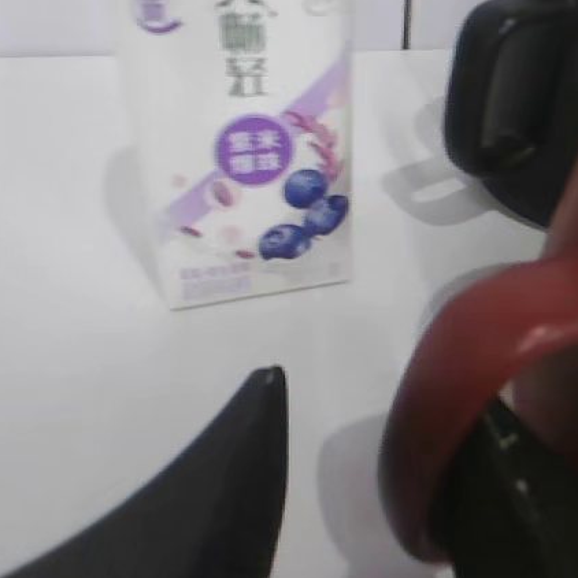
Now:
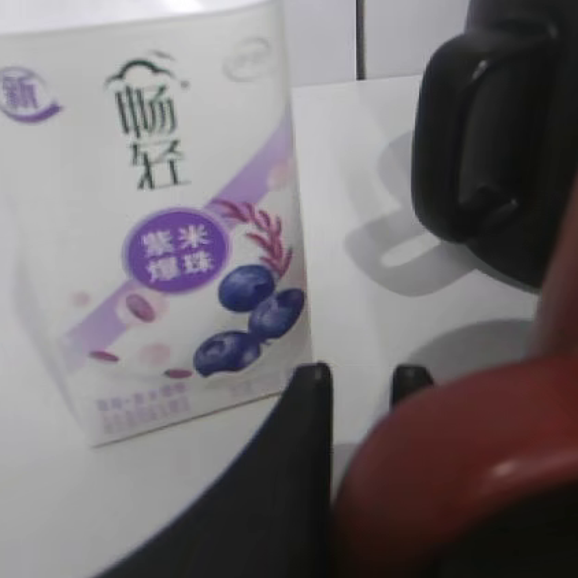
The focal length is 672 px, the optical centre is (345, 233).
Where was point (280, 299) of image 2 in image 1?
[329, 201]
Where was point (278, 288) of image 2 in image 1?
[329, 192]
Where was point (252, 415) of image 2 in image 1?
[299, 302]
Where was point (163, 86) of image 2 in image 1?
[257, 14]
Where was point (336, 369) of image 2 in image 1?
[368, 273]
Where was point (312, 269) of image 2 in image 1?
[353, 199]
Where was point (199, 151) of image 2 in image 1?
[278, 69]
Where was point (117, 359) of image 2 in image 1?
[200, 235]
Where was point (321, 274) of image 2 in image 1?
[360, 203]
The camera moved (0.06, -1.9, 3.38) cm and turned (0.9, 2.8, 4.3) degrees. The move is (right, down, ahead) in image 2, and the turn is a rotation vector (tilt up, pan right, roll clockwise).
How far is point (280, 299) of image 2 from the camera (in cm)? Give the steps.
Same point in image 1: (329, 201)
Lens distortion: small
With the camera's turn undone = (329, 201) rotated by (-0.9, -2.8, -4.3) degrees = (294, 214)
Disparity in y = 214 - 299 = -85 px
Pixels from centre = 214 - 233 = -19 px
Depth = (focal length * move down - pixels from centre * move ahead) / disparity = (672 * (-1.9) - (-19) * 3.38) / (-85) = (-1276.8 - (-64.22)) / (-85) = -1212.58 / (-85) = 14.3 cm
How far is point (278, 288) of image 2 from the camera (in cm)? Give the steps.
Same point in image 1: (329, 192)
Lens distortion: small
With the camera's turn undone = (329, 192) rotated by (-0.9, -2.8, -4.3) degrees = (293, 205)
Disparity in y = 205 - 288 = -83 px
Pixels from centre = 205 - 233 = -28 px
Depth = (focal length * move down - pixels from centre * move ahead) / disparity = (672 * (-1.9) - (-28) * 3.38) / (-83) = (-1276.8 - (-94.64)) / (-83) = -1182.16 / (-83) = 14.2 cm
